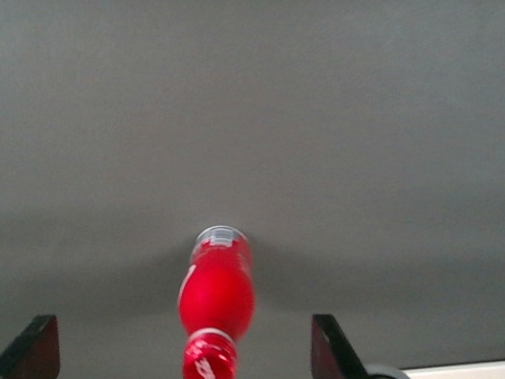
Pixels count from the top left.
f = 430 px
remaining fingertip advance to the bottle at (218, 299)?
4.1 in.

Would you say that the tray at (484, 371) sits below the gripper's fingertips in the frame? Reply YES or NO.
YES.

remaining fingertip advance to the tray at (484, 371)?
8.8 in.

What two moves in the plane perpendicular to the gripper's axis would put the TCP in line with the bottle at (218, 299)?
Right 0.6 in, down 1.4 in.

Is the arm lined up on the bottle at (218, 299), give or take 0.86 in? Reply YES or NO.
NO.

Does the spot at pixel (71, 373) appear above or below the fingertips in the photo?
Below.

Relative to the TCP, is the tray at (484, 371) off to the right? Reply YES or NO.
YES.

